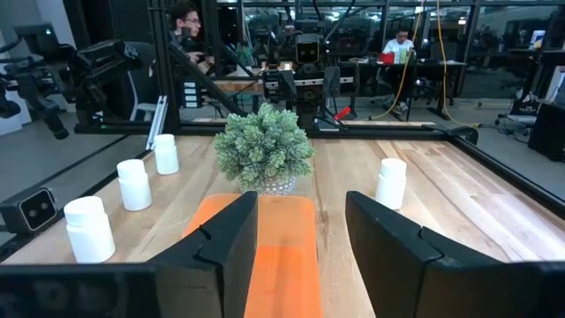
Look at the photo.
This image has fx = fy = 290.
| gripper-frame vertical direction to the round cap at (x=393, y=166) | down |
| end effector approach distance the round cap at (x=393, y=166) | 297 mm |
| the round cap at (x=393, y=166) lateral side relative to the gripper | right |
